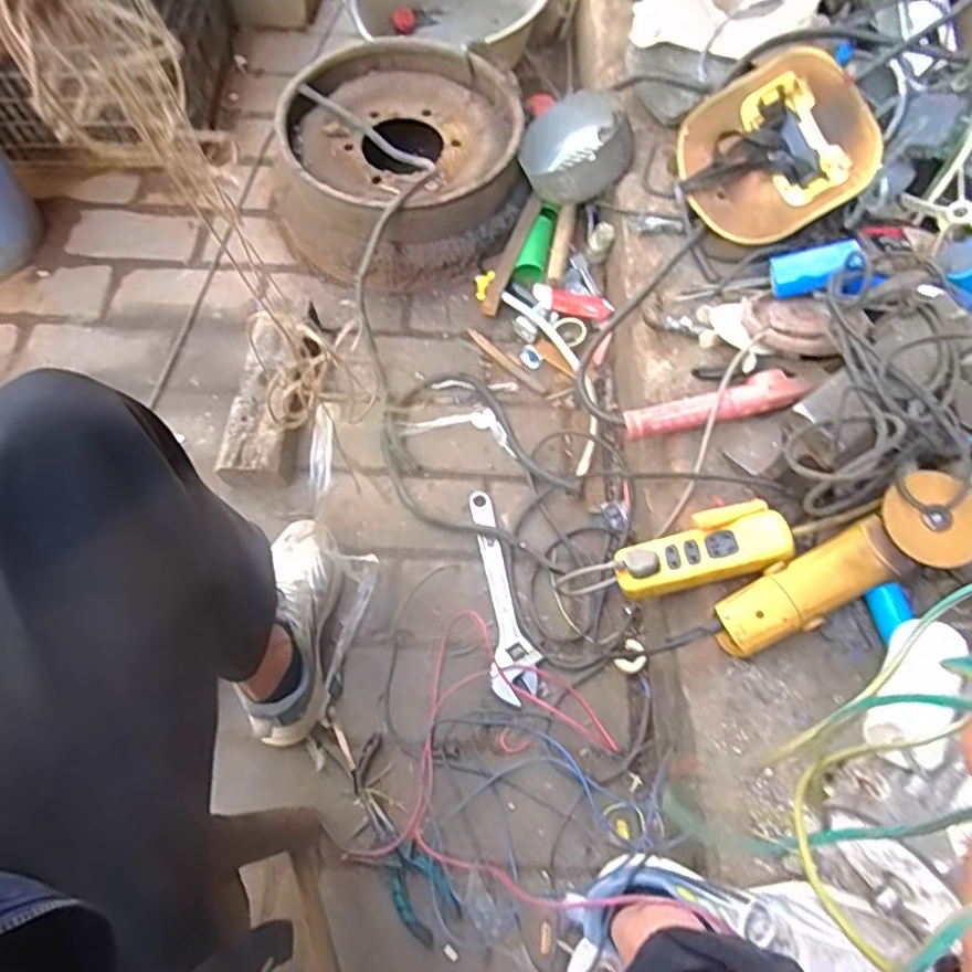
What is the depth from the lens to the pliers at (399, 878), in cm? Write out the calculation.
Edge pixels: (365, 792), (445, 922)
Real size across the line of sight ≈ 17.4 cm
Apparent size = sqrt((445 - 365)^2 + (922 - 792)^2) = 153 px
Focal length ≈ 670 px
Distance = focal length * real size / apparent size = 670 * 17.4 / 153 = 76.2 cm
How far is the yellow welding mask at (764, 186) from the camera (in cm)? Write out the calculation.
Edge pixels: (688, 206), (865, 99)
Real size across the line of sight ≈ 27.5 cm
Apparent size = sqrt((865 - 688)^2 + (206 - 99)^2) = 207 px
Distance = focal length * real size / apparent size = 670 * 27.5 / 207 = 89.0 cm
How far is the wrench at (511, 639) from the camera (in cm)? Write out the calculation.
Edge pixels: (487, 493), (514, 707)
Real size across the line of sight ≈ 28.8 cm
Apparent size = sqrt((514 - 487)^2 + (707 - 493)^2) = 216 px
Distance = focal length * real size / apparent size = 670 * 28.8 / 216 = 89.3 cm
